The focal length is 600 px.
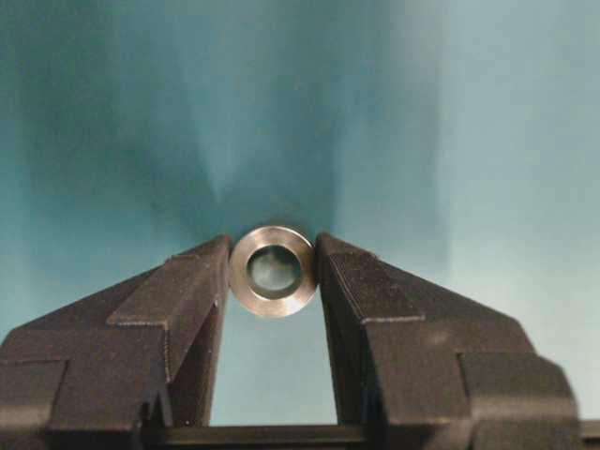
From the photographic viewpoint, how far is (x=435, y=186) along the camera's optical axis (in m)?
0.175

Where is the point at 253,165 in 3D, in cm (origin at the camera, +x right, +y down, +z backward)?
(-1.0, -1.6, -17.3)

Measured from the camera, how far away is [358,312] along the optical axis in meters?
0.105

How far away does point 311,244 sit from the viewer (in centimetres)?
16.4

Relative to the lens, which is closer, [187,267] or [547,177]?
[187,267]

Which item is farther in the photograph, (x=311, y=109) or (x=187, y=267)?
(x=311, y=109)

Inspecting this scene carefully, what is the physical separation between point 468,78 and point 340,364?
9.0 centimetres

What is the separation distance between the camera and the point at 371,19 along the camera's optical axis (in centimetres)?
16.5

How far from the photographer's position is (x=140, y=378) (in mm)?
86

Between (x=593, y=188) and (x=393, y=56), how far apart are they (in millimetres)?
72

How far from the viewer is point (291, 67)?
16.7cm

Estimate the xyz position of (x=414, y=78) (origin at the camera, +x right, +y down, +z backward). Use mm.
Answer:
(36, -40, -169)

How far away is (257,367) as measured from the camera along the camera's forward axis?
0.612 ft

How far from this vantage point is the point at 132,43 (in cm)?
16.5

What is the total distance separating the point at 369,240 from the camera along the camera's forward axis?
0.178 meters

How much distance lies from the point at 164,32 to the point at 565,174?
12.2 centimetres

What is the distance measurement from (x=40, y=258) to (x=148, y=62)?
2.57 inches

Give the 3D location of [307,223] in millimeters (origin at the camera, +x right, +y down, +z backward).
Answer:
(5, 1, -175)

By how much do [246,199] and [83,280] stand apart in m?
0.054

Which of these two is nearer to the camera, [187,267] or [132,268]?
[187,267]

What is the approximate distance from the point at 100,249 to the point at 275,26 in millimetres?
82
